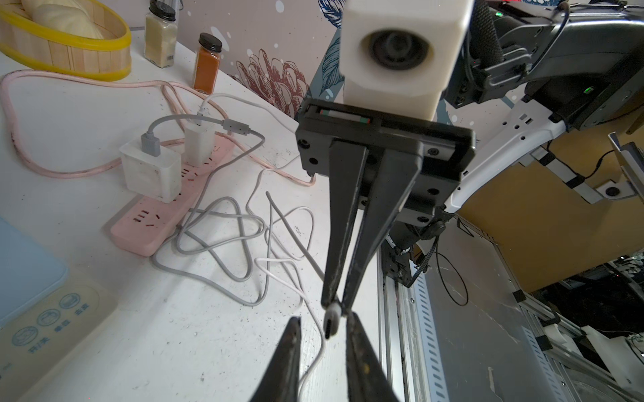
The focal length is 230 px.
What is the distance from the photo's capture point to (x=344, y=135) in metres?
0.123

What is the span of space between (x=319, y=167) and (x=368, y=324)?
0.301 metres

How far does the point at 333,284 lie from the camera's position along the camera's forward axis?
0.110m

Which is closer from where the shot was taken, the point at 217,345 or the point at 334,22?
the point at 217,345

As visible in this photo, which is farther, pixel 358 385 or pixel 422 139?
pixel 422 139

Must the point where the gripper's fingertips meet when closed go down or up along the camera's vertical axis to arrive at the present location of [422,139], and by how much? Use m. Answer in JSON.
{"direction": "up", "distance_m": 0.079}

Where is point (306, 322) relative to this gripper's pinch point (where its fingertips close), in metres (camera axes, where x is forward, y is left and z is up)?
(0.219, 0.020, -0.113)

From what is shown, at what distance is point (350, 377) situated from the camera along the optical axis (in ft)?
0.238

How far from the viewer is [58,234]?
0.781 feet

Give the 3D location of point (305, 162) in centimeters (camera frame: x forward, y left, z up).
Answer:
(16.4, 1.1, 2.3)

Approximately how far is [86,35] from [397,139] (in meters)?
0.494

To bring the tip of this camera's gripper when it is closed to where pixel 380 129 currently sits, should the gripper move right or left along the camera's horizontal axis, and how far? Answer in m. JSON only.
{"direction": "right", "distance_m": 0.032}

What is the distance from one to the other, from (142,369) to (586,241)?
134.3 cm

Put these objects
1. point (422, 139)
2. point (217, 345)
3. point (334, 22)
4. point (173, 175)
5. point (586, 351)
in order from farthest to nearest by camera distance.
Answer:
point (586, 351) → point (334, 22) → point (173, 175) → point (217, 345) → point (422, 139)

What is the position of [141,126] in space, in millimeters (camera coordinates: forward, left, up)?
(375, 297, 109)

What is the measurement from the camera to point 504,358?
480 mm

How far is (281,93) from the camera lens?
0.710 m

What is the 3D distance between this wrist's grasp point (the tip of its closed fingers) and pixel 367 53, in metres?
0.100

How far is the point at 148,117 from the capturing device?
39.2cm

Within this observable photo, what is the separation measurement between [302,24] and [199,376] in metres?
0.704

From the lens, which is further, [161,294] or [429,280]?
[429,280]

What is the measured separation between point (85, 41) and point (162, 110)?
0.402ft

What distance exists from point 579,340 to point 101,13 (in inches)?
56.61

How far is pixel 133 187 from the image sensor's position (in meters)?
0.277

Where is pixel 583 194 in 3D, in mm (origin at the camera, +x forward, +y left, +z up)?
(622, -724, 6)

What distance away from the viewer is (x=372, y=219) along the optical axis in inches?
4.41

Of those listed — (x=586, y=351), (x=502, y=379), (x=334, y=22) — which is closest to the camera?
(x=502, y=379)
